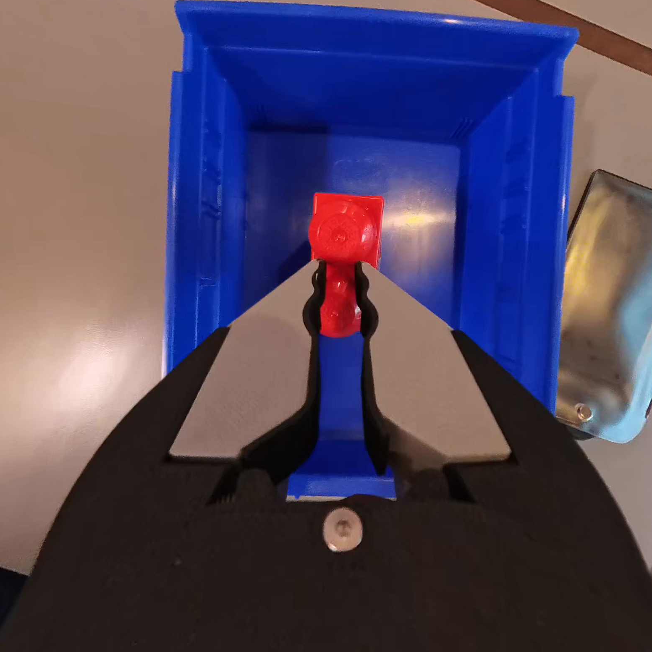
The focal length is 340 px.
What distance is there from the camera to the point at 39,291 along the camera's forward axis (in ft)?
0.941

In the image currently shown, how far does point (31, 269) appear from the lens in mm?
285

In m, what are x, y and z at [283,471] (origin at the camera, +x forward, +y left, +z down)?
(0.077, 0.009, 0.031)

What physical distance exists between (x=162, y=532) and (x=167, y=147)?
0.298 meters

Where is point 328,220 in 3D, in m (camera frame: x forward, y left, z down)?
(0.130, -0.002, -0.042)

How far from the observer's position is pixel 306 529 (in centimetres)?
5.3

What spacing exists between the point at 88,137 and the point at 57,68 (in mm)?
58

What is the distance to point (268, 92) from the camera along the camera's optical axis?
0.224m

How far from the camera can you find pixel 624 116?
0.258 m

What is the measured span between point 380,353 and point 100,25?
0.356 meters

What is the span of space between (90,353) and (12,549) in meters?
0.179

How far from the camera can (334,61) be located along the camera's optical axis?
0.192m

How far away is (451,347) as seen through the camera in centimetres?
8.8

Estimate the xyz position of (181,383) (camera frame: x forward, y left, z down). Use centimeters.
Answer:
(8.2, 3.3, 1.3)

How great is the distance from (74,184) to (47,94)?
0.240 ft

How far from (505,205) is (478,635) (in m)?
0.238

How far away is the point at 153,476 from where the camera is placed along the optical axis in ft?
0.212

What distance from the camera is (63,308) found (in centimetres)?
28.9
